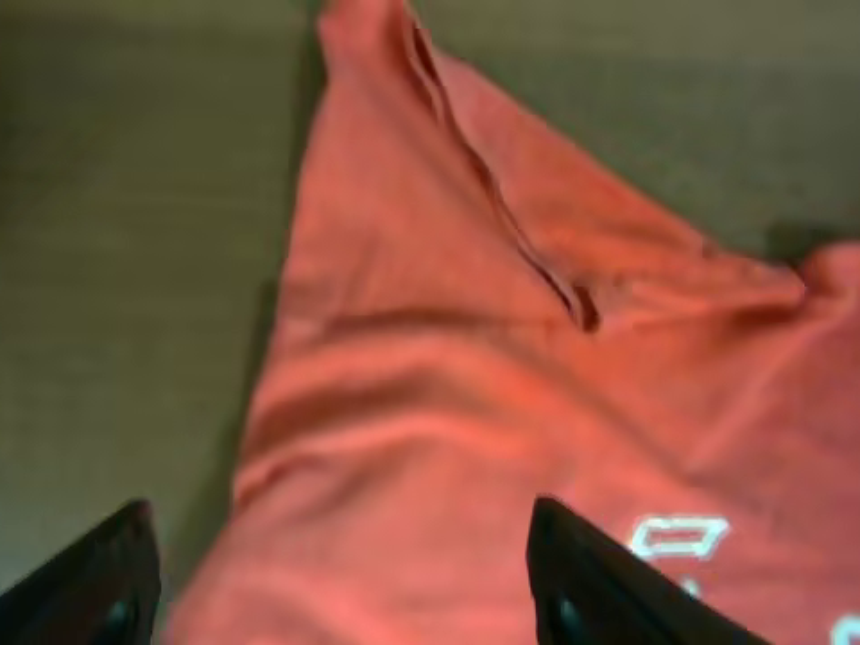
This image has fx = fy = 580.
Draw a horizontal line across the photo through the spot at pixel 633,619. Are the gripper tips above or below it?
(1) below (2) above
(2)
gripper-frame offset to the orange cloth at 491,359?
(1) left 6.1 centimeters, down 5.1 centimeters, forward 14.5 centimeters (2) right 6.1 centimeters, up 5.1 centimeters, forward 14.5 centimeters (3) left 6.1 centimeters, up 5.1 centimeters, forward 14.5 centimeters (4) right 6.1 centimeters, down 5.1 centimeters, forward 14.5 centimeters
(4)
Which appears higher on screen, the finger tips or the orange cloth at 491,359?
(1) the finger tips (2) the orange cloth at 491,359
(2)
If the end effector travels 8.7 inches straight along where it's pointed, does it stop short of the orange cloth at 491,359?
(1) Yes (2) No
(2)
